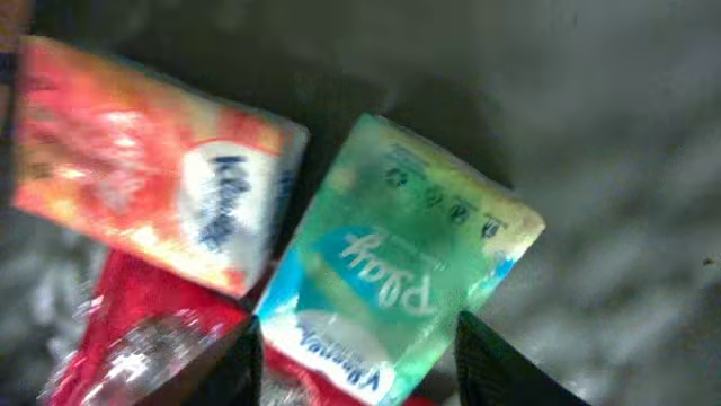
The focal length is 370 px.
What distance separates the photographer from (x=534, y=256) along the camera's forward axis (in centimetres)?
11.8

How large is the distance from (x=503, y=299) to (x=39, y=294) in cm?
18.6

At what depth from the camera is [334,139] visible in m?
0.118

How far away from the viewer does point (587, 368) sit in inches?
4.88

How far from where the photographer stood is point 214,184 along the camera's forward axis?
0.319 ft

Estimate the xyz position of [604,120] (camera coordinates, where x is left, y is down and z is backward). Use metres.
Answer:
(-0.070, -0.024, -0.104)

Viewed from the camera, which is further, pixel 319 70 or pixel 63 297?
pixel 63 297

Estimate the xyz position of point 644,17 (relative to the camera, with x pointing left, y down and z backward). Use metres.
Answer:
(-0.076, -0.050, -0.096)

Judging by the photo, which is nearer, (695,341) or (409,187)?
(409,187)

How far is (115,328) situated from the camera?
12.3 centimetres

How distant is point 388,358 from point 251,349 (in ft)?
0.124

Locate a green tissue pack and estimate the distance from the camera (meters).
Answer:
[393,270], 0.097 meters

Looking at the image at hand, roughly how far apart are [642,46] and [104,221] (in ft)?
0.525

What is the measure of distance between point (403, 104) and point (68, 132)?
0.314 feet

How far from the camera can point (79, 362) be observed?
129 millimetres

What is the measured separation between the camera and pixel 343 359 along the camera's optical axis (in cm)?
10.5

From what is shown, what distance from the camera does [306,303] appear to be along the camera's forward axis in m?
0.104

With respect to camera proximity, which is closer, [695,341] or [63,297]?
[695,341]
